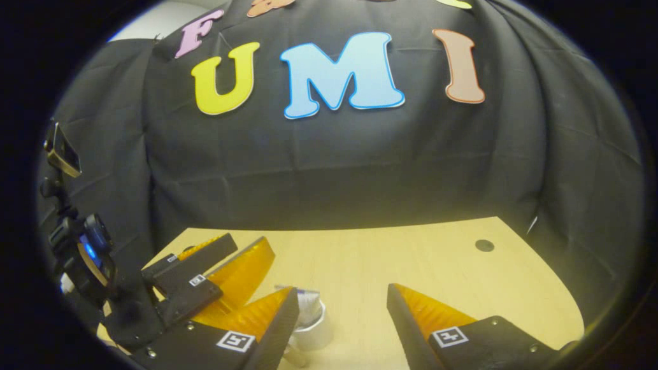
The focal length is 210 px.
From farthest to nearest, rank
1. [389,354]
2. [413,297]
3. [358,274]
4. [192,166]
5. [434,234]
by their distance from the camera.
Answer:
1. [192,166]
2. [434,234]
3. [358,274]
4. [389,354]
5. [413,297]

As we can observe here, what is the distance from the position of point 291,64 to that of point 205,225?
83.1cm

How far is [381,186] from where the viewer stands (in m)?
0.625

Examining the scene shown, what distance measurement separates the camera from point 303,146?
0.644m

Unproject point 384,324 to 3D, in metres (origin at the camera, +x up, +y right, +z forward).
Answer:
(-0.255, 0.087, 0.251)

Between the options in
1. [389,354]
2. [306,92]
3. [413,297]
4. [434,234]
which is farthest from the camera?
[306,92]

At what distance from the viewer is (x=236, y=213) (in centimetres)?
76.6

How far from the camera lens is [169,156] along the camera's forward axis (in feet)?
2.411

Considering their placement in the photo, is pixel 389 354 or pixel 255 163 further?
pixel 255 163

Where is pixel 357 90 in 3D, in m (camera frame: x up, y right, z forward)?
(0.322, 0.081, 0.552)

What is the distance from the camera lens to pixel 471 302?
24.6 centimetres

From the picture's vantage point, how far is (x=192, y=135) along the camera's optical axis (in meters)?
0.701

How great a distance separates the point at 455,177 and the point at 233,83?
0.880m

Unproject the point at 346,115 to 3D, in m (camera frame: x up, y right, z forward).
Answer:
(0.238, 0.049, 0.586)

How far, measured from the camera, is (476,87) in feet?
1.450

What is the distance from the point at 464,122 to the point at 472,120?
0.035 meters

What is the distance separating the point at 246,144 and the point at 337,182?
14.22 inches

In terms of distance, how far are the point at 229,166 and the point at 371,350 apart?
76.4cm

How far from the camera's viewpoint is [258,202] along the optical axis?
734 millimetres

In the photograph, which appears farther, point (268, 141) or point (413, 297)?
point (268, 141)

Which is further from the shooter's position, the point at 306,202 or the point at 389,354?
the point at 306,202

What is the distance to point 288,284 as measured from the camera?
0.375 m

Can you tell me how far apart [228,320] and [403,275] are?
37.4 cm
